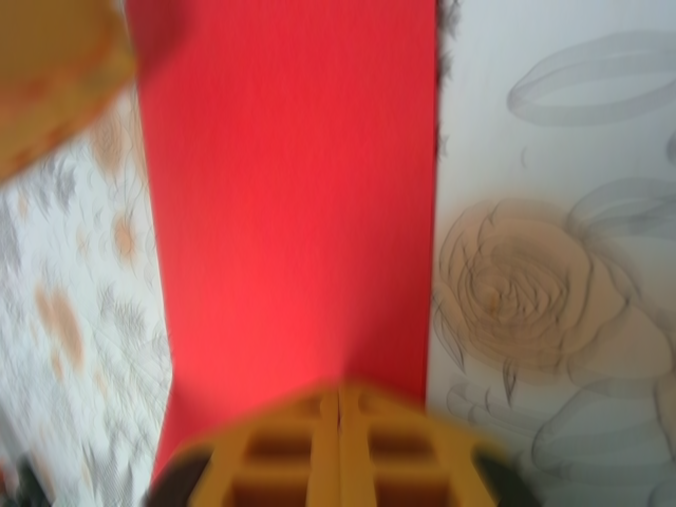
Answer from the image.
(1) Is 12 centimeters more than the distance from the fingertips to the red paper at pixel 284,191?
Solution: yep
